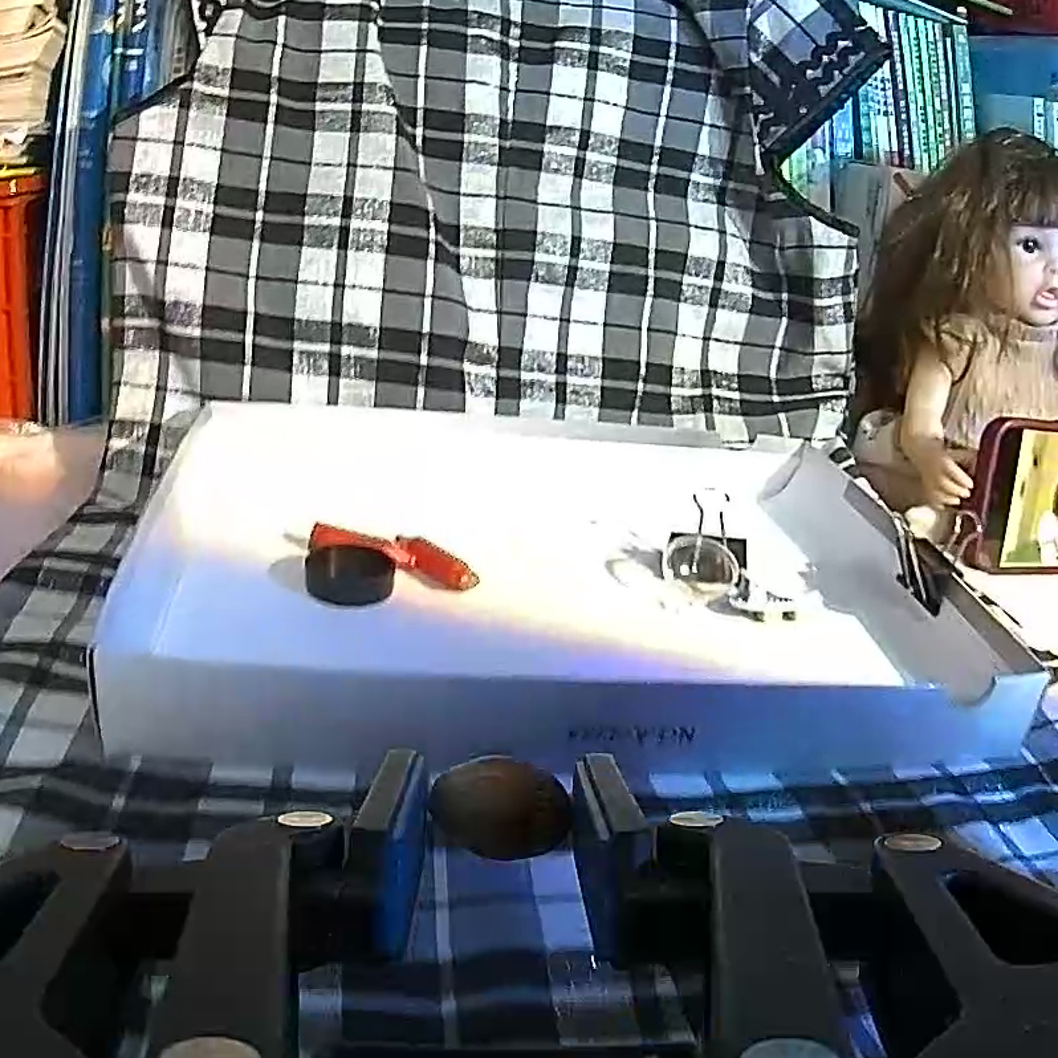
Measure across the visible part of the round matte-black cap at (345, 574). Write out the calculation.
True size: about 3.2 cm
Edge pixels: (305, 574), (394, 574)
Size in pixels = 394 - 305 = 89 px
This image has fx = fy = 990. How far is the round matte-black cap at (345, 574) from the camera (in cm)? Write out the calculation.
Distance from the camera = focal length * true size / size in pixels = 990 * 3.2 / 89 = 35.6 cm
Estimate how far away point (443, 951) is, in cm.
21.5
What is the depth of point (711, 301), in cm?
52.0
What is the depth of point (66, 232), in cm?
47.2
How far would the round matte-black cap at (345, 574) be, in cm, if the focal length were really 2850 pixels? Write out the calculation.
Distance from the camera = focal length * true size / size in pixels = 2850 * 3.2 / 89 = 102.5 cm
